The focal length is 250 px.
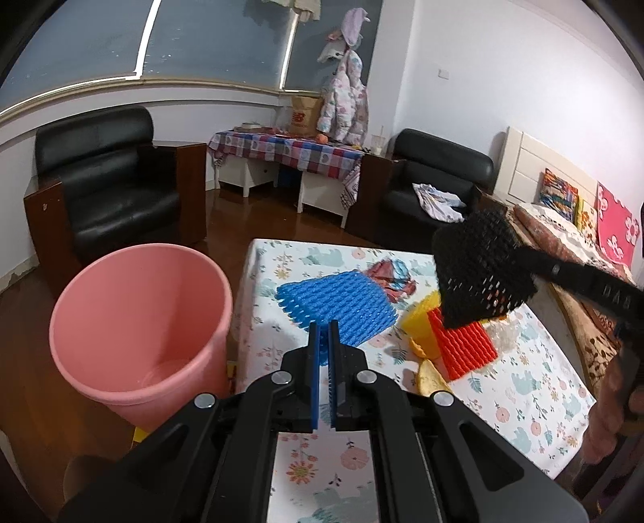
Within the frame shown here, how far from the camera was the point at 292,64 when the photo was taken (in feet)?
6.32

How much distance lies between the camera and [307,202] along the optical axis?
1749mm

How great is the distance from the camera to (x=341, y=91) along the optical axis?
1.46m

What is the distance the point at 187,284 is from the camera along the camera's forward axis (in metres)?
0.30

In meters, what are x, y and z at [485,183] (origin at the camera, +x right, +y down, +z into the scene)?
(1.210, -0.613, 1.494)

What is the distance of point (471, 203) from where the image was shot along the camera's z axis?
1.36 metres

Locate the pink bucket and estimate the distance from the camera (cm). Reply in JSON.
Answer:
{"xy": [137, 322], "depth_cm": 28.8}

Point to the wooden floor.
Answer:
[24,298]

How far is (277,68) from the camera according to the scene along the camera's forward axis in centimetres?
191.4

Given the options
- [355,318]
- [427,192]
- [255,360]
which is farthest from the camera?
[427,192]

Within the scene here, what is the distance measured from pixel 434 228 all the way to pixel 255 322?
49.45 inches

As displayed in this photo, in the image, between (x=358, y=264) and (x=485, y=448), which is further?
(x=358, y=264)

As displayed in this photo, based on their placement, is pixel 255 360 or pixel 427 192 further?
pixel 427 192

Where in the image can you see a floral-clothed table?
(543,386)

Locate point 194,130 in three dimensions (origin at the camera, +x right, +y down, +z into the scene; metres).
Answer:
(-1.006, -1.053, 1.540)

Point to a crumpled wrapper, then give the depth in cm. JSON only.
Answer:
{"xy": [389, 274], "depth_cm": 32.3}

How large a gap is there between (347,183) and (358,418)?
4.903 feet

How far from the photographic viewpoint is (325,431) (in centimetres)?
17.2

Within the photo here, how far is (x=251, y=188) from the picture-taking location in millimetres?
2124

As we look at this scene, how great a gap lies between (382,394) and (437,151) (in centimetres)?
194.0

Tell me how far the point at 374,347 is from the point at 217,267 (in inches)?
7.78
